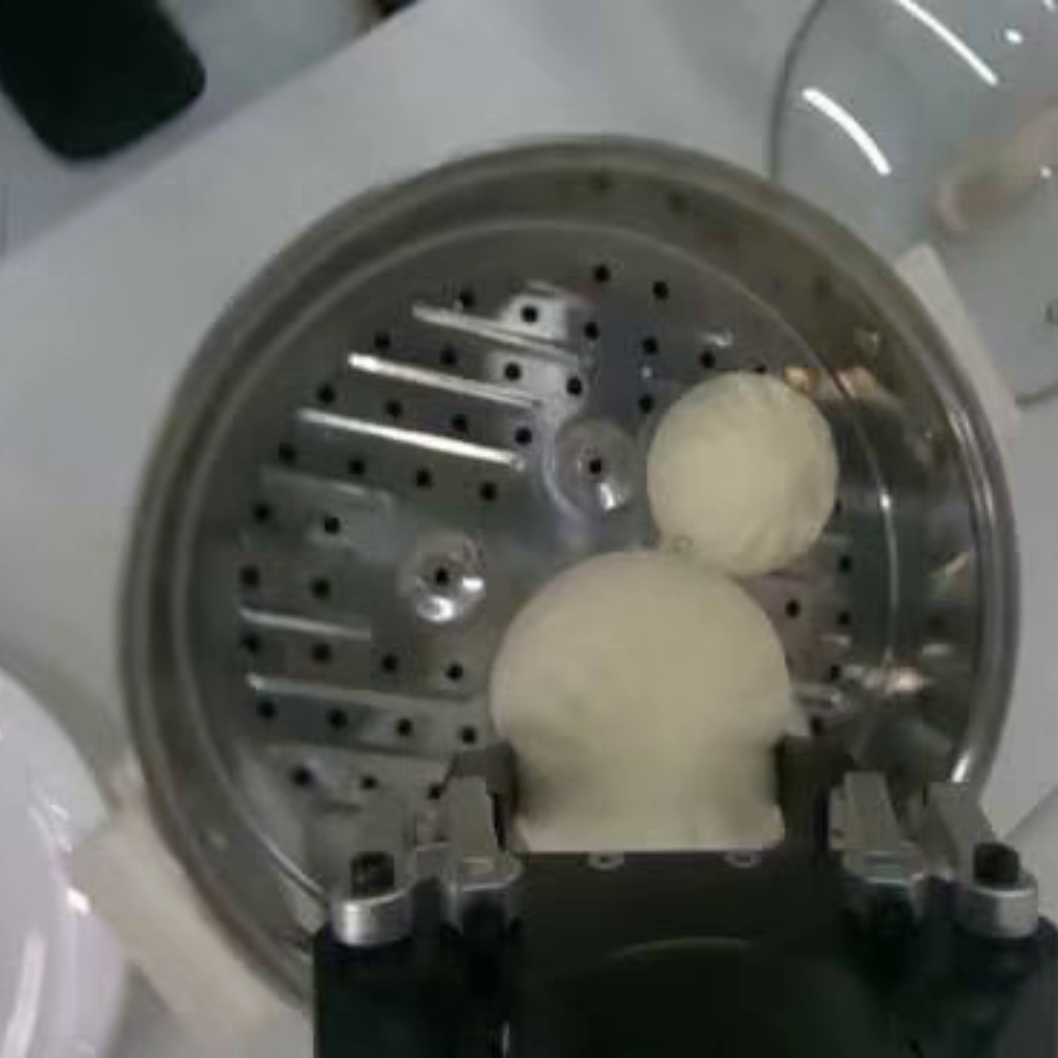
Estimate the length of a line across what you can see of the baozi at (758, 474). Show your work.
Actual size ≈ 7.0 cm
Endpoints: (648, 474), (838, 474)
Apparent size = 838 − 648 = 190 px
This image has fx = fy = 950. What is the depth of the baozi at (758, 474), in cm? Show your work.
Distance = focal length × actual size ÷ apparent size = 950 × 7.0 ÷ 190 = 35.0 cm
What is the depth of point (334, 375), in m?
0.34
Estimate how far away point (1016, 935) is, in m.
0.15
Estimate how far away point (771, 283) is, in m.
0.37
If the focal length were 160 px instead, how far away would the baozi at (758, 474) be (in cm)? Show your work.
Distance = focal length × actual size ÷ apparent size = 160 × 7.0 ÷ 190 = 5.9 cm
